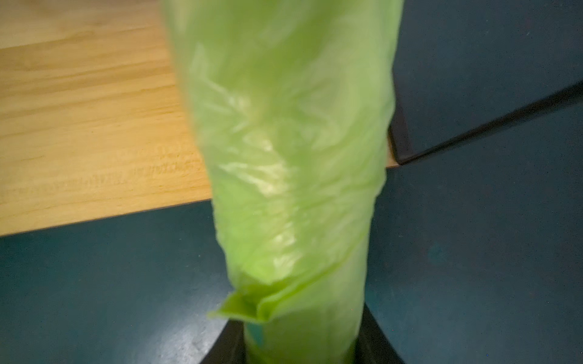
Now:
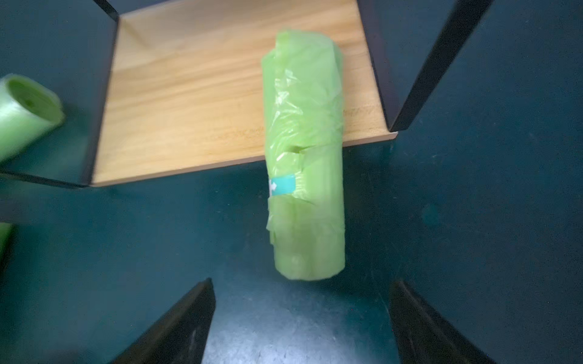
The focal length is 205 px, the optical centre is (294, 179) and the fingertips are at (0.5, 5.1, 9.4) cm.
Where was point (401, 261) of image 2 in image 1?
[407, 305]
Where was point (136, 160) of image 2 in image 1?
[41, 203]
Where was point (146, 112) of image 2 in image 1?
[51, 126]
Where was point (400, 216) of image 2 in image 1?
[405, 255]
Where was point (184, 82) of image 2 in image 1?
[111, 79]
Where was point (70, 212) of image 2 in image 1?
out of view
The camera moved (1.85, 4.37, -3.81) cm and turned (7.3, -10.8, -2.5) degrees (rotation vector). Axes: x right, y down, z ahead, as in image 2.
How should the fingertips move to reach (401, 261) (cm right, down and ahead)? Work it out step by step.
Match in image 1: (407, 305)
Lens distortion: small
Without the rotation = (407, 305) rotated by (-7.3, 10.8, 2.5) degrees = (472, 374)
Shift in y = 374 - 261 = 113 px
Pixels from centre = 374 - 179 = 195 px
Depth = (focal length * move down - pixels from centre * move ahead) / shift = (205 * 4.37 - 195 * (-3.81)) / 113 = (895.85 - (-742.95)) / 113 = 1638.8 / 113 = 14.5 cm
Right of the camera ~ 7.6 cm
Down from the camera ~ 5.4 cm
Offset = (right, down, depth) - fingertips = (7.6, 5.4, 14.5) - (0.5, 5.1, 9.4) = (7.1, 0.3, 5.1) cm
Between the fingers? no
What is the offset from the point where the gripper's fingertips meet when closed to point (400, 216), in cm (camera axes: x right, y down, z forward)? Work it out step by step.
Match in image 1: (405, 255)
Lens distortion: small
Without the rotation = (405, 255) rotated by (-7.3, 10.8, 2.5) degrees = (466, 307)
Shift in y = 307 - 216 = 91 px
Pixels from centre = 307 - 179 = 128 px
Depth = (focal length * move down - pixels from centre * move ahead) / shift = (205 * 4.37 - 128 * (-3.81)) / 91 = (895.85 - (-487.68)) / 91 = 1383.53 / 91 = 15.2 cm
Right of the camera = (x - centre x) * depth / focal length = (400 - 294) * 15.2 / 205 = 7.9 cm
Down from the camera = (y - centre y) * depth / focal length = (216 - 179) * 15.2 / 205 = 2.7 cm
Offset = (right, down, depth) - fingertips = (7.9, 2.7, 15.2) - (0.5, 5.1, 9.4) = (7.4, -2.4, 5.8) cm
Between the fingers? no
